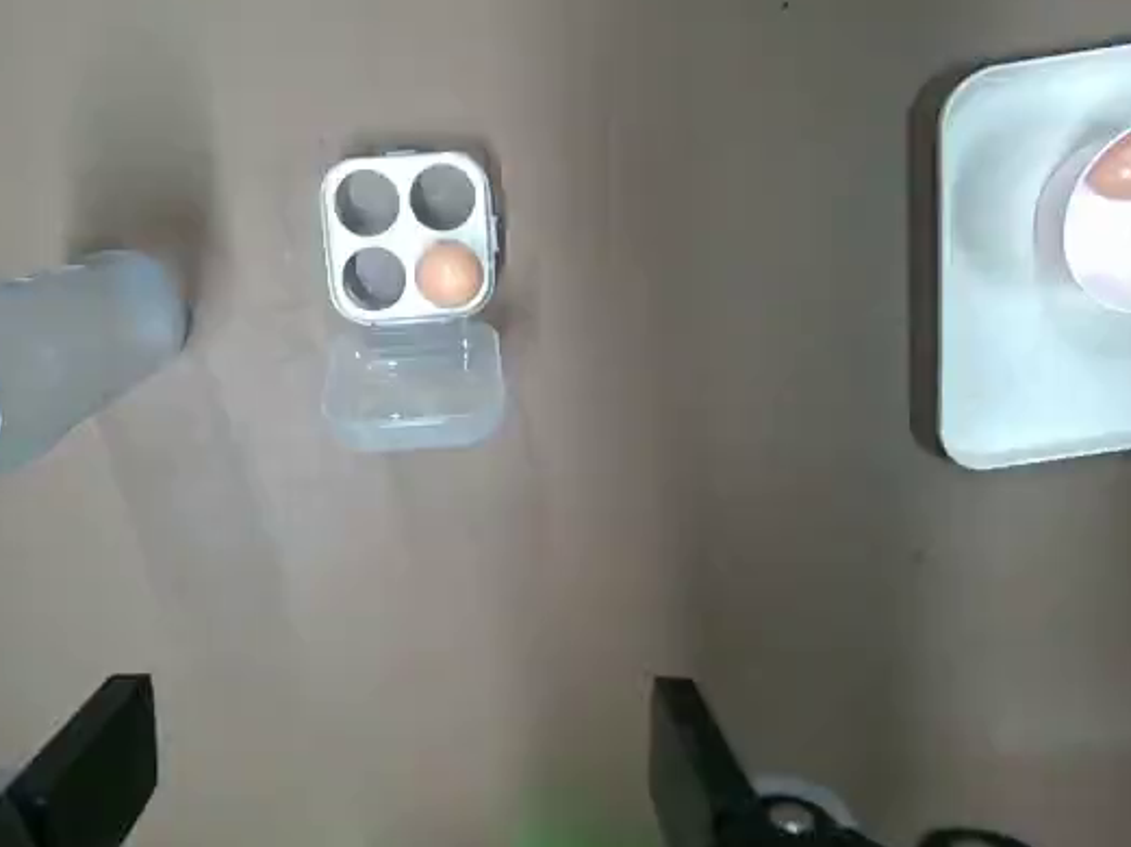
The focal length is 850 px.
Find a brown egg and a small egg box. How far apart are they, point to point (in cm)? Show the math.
Brown egg: pixel (446, 272), depth ≈ 50.6 cm
Small egg box: pixel (389, 207), depth ≈ 52.7 cm
Gap in the image plane ≈ 5.7 cm
Depth gap = 52.7 - 50.6 = 2.1 cm
Distance = sqrt(gap in the image plane^2 + depth gap^2) = sqrt(5.7^2 + 2.1^2) = 6.1 cm
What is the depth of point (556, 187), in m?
0.541
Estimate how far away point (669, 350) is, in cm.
57.0
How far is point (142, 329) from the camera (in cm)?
49.7
